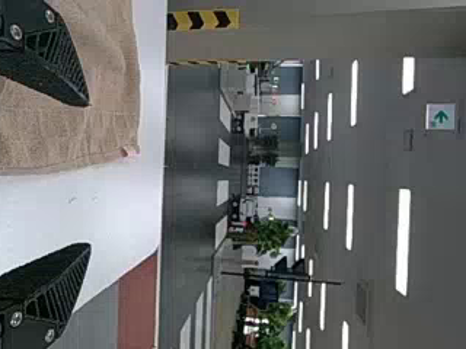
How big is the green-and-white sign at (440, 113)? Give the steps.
Real size: about 21.8 cm
Opposite edges: (440, 103), (440, 128)
Apparent size = 128 - 103 = 25 px
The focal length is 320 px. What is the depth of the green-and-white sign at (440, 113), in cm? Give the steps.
Depth = focal length * real size / apparent size = 320 * 21.8 / 25 = 279.0 cm
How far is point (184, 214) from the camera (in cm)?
420.1
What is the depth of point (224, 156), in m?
7.826
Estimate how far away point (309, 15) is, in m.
2.081
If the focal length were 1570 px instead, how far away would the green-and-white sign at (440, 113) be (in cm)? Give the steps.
Depth = focal length * real size / apparent size = 1570 * 21.8 / 25 = 1369.0 cm
